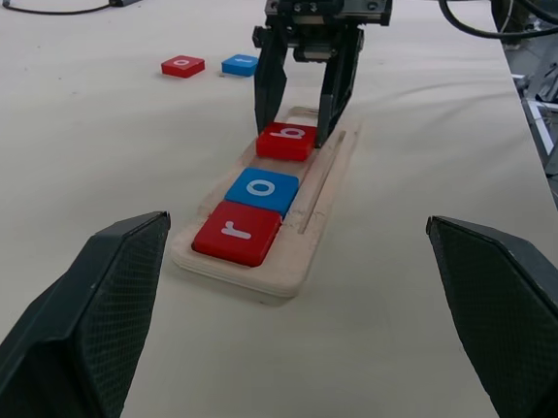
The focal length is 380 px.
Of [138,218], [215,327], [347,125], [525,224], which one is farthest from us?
[347,125]

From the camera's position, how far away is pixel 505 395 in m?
0.07

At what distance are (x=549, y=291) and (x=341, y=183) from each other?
0.17 metres

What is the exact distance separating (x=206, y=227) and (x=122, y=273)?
0.11 meters

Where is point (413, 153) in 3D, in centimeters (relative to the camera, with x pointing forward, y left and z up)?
(26.2, -9.2, 3.8)

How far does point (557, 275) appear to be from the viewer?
68 mm

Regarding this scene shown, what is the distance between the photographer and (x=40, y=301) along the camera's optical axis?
0.199 feet

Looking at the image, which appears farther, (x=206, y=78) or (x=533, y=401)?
(x=206, y=78)

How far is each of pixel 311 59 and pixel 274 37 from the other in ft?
0.10

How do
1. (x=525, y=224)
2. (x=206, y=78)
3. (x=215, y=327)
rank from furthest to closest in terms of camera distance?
(x=206, y=78) → (x=525, y=224) → (x=215, y=327)

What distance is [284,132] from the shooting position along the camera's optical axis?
9.61 inches

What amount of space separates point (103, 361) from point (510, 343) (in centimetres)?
7.2

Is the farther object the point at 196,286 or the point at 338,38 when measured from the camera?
the point at 338,38

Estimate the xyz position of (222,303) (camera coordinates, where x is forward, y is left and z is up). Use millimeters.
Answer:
(160, 24, -39)

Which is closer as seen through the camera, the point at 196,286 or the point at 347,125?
the point at 196,286

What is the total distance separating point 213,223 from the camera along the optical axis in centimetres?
18.5

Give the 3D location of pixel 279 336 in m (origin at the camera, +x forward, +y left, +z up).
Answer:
(0.148, 0.000, -0.049)

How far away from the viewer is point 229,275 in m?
0.17

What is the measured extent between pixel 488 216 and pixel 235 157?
0.15m

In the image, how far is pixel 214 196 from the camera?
21.3cm

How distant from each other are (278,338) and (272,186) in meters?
0.09

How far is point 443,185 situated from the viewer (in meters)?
0.23

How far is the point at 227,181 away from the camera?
223 mm
